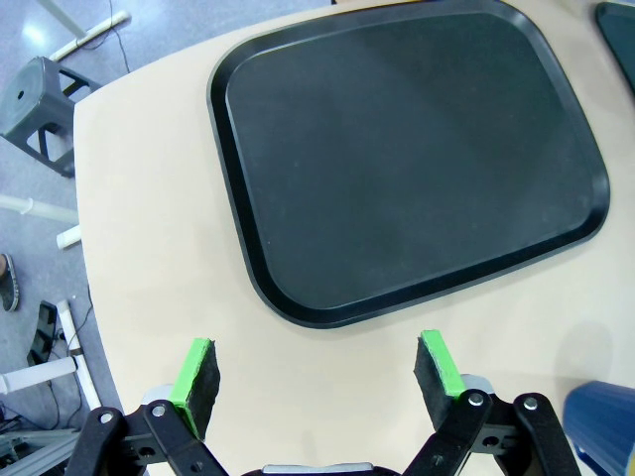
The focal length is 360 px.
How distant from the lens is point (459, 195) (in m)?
0.278

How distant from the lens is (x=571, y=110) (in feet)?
0.907

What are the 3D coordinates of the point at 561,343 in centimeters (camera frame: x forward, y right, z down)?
(26.4, 22.1, 9.0)

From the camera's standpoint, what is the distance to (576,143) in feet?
0.904

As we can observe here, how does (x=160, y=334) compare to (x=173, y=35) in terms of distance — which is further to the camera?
(x=173, y=35)

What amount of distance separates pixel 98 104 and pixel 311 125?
9.18 inches

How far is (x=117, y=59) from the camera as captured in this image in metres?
1.298

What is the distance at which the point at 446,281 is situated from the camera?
26.8 centimetres

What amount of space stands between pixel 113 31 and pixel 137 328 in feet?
5.599

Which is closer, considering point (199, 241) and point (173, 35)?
point (199, 241)

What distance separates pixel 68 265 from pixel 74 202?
25.3 cm

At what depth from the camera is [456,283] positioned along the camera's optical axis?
0.263m

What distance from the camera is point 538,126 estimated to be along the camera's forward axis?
279 mm

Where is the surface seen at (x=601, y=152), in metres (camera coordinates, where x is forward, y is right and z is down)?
(0.276, 0.291, -0.094)

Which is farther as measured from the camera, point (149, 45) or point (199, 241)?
point (149, 45)

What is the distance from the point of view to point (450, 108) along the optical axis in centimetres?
28.5

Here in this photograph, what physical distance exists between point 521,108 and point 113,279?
41.1cm

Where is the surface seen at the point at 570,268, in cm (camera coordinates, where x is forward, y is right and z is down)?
(26.9, 23.0, 2.2)

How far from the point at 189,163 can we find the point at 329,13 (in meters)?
0.194

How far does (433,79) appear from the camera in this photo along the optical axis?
288 millimetres

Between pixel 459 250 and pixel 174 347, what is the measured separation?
0.252m
